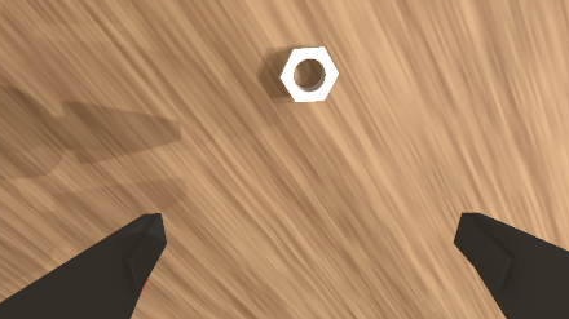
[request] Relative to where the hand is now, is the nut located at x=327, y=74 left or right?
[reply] right
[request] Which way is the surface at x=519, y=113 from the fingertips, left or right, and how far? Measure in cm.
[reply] right by 16 cm
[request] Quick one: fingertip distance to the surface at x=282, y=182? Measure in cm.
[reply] 14 cm
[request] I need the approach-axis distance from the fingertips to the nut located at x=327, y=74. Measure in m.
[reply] 0.11 m
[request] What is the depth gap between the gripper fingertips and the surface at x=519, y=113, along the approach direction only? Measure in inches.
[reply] 5 in
